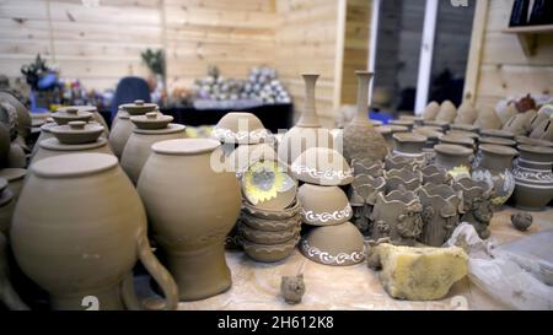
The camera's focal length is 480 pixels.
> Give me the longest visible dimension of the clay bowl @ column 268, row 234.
4.9 inches.
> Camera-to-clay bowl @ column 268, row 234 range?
41.1 inches.
